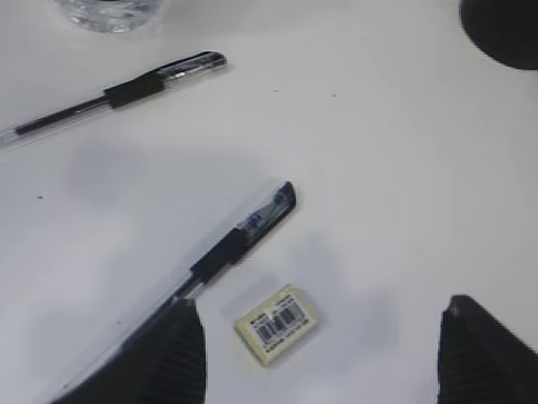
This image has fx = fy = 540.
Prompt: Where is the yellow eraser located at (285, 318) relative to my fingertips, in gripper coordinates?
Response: 1.4 cm left; 7.7 cm down; 10.1 cm forward

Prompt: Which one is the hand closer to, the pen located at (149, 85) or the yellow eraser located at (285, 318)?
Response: The yellow eraser

